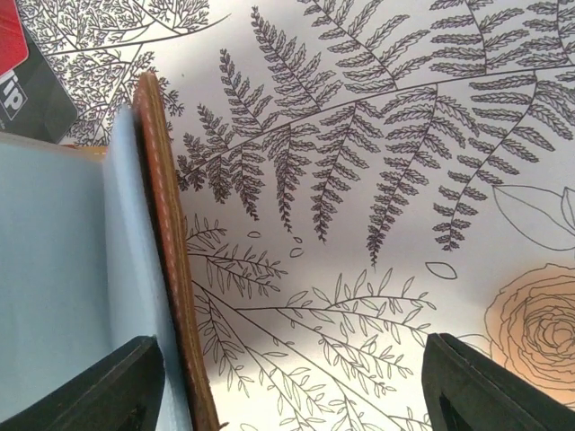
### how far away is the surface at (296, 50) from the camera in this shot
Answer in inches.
The surface at (296, 50) sits about 5.1 inches away.

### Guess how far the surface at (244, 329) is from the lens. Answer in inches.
The surface at (244, 329) sits about 5.5 inches away.

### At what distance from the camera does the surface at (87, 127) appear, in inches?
6.4 inches, roughly.

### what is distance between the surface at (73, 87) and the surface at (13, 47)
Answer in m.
0.042 metres

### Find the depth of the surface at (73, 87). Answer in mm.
The camera is 166 millimetres from the surface at (73, 87).

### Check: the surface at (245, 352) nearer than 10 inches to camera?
Yes.

